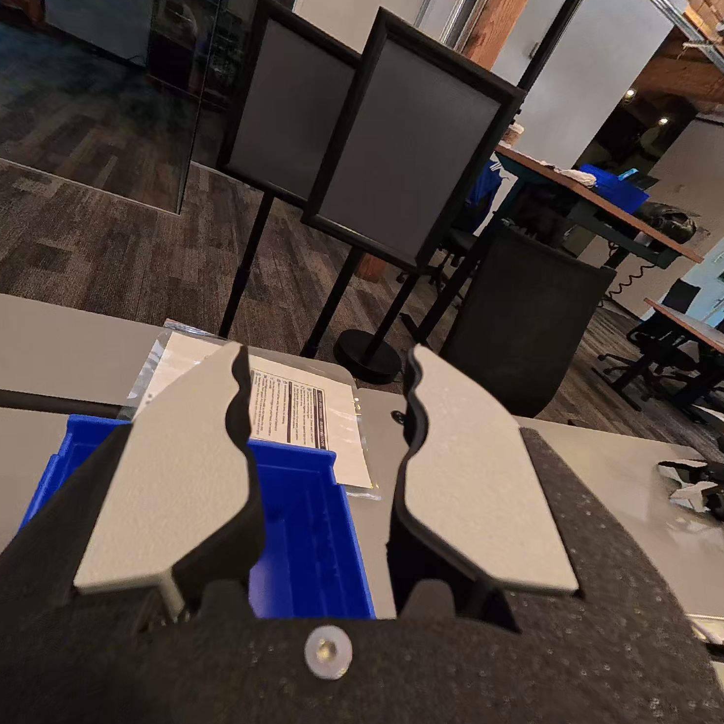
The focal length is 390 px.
The range offset of point (169,225) beyond point (173,539) is 2286 millimetres.
From where the picture was taken, point (424,179) is about 691 millimetres away.
Seen from the camera, point (109,5) lies at a depth of 4361 millimetres.
In this image, the depth of point (208,209) is roughly 2823 millimetres.
Relative to the camera, point (577,580) sits at a depth of 63 millimetres.
Measured point to point, point (109,5) and point (424,179) are 5979 millimetres apart.
The depth of point (420,155) is 672 millimetres.
